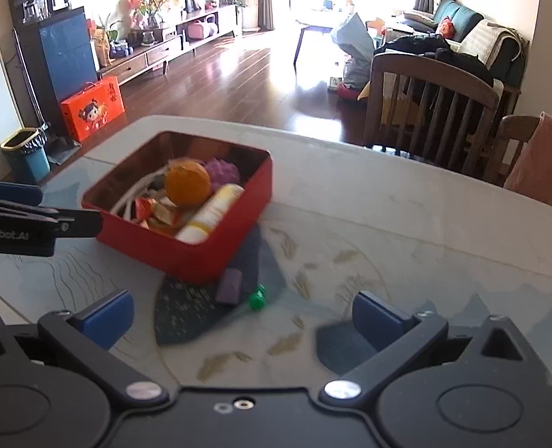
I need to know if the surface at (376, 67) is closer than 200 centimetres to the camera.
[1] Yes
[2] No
1
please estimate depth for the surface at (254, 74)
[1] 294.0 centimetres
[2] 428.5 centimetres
1
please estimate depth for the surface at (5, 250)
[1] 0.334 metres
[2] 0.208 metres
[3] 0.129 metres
3
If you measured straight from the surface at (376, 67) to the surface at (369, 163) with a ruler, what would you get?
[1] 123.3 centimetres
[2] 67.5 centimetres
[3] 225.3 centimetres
2
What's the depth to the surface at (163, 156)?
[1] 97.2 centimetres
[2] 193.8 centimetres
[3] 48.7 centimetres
3
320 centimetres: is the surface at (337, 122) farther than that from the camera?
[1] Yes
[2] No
2
